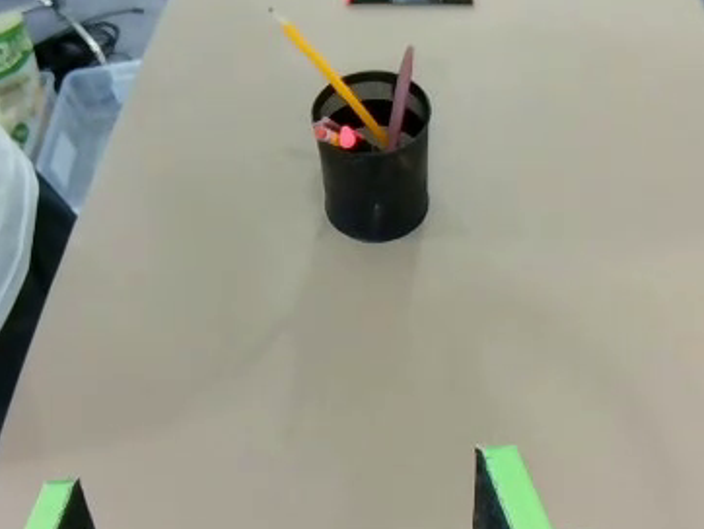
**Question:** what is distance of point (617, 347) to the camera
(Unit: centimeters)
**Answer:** approximately 47.8 cm

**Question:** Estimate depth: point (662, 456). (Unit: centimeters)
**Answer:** approximately 43.3 cm

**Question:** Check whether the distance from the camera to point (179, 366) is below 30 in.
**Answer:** yes

